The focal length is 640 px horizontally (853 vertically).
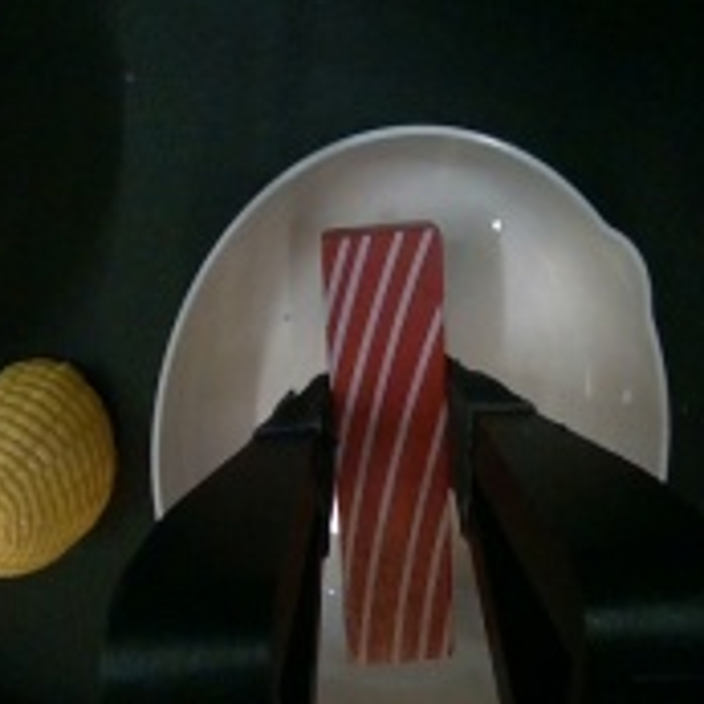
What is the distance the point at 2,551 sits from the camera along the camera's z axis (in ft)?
0.537

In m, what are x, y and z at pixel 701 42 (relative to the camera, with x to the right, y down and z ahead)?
(0.095, -0.063, 0.169)

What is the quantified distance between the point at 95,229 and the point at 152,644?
0.132 metres

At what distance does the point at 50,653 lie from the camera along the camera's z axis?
0.204 meters

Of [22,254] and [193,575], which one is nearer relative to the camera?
[193,575]

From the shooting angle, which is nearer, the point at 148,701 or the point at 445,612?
the point at 148,701

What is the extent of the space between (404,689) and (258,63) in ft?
0.466

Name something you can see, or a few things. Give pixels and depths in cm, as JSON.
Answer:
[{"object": "small white plate", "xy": [567, 295], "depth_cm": 17.5}, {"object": "salmon", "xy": [388, 417], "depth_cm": 13.3}]

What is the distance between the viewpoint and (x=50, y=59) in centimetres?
17.4

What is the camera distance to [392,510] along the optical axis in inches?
5.38

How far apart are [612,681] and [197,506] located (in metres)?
0.055

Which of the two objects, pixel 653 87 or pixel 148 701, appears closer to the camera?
pixel 148 701

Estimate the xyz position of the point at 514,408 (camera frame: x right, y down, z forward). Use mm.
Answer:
(29, 8, 115)

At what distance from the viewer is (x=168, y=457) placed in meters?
0.167

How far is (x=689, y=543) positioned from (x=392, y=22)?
5.09 inches

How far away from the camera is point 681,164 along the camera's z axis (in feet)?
0.574

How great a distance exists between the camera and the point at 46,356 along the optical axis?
0.189 metres

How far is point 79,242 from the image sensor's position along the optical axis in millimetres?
183
